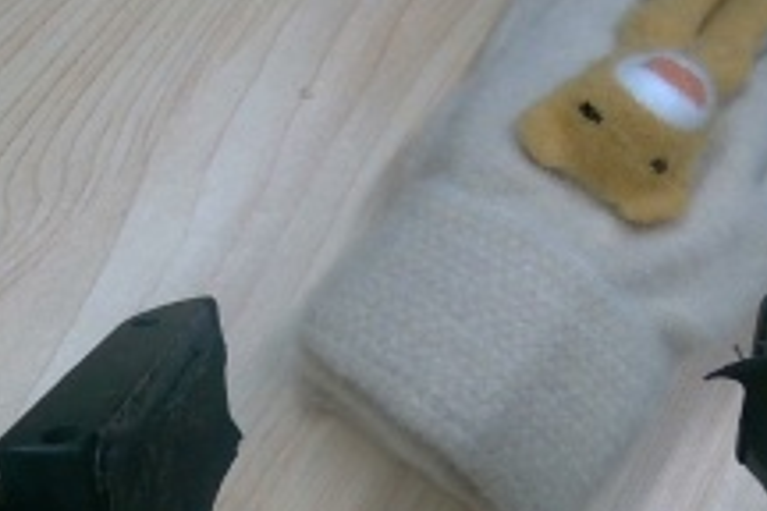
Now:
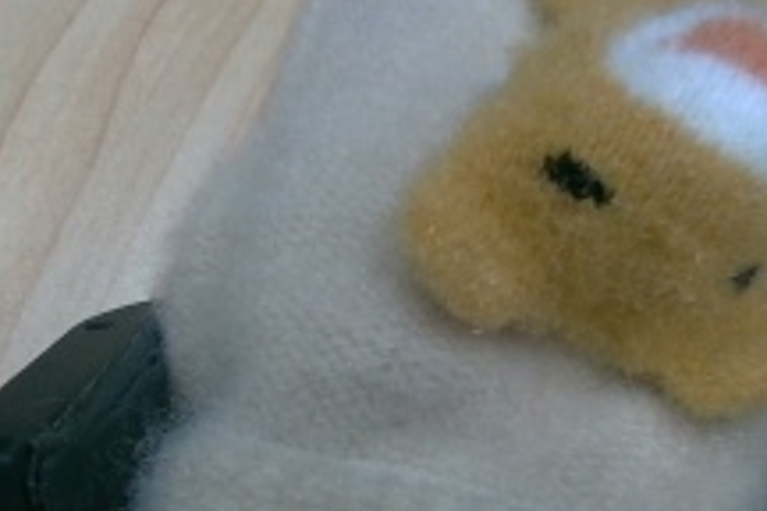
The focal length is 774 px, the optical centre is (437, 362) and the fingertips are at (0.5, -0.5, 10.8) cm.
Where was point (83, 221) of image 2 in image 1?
[366, 104]
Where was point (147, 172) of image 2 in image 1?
[401, 84]
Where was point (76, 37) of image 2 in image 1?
[370, 0]
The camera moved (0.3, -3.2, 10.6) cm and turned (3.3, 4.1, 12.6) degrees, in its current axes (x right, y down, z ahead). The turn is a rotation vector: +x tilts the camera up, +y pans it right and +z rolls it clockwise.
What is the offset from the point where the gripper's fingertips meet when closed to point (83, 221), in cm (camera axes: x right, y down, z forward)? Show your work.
Same point in image 1: (366, 104)
Lens distortion: small
With the camera's turn undone = (366, 104) rotated by (-3.3, -4.1, -12.6) degrees = (262, 177)
Parallax in x = 262 - 83 = 179 px
Pixels from centre = 262 - 437 = -175 px
Depth = (focal length · move right - pixels from centre · move ahead) / parallax = (774 · 0.3 - (-175) · 10.6) / 179 = (232.2 - (-1855)) / 179 = 2087.2 / 179 = 11.7 cm
Right of the camera = (x - centre x) · depth / focal length = (83 - 437) · 11.7 / 774 = -5.4 cm
Down from the camera = (y - centre y) · depth / focal length = (221 - 362) · 11.7 / 774 = -2.1 cm
Offset = (right, down, depth) - fingertips = (-5.4, -2.1, 11.7) - (0.5, -0.5, 10.8) = (-5.9, -1.6, 0.9) cm
Would closing now pinch that exact spot? no
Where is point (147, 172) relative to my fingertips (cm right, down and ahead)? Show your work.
Same point in image 1: (401, 84)
Lens distortion: small
With the camera's turn undone = (401, 84) rotated by (-3.3, -4.1, -12.6) degrees = (292, 151)
Parallax in x = 292 - 147 = 145 px
Pixels from centre = 292 - 437 = -145 px
Depth = (focal length · move right - pixels from centre · move ahead) / parallax = (774 · 0.3 - (-145) · 10.6) / 145 = (232.2 - (-1537)) / 145 = 1769.2 / 145 = 12.2 cm
Right of the camera = (x - centre x) · depth / focal length = (147 - 437) · 12.2 / 774 = -4.6 cm
Down from the camera = (y - centre y) · depth / focal length = (172 - 362) · 12.2 / 774 = -3.0 cm
Offset = (right, down, depth) - fingertips = (-4.6, -3.0, 12.2) - (0.5, -0.5, 10.8) = (-5.1, -2.5, 1.4) cm
Would closing now pinch that exact spot? no
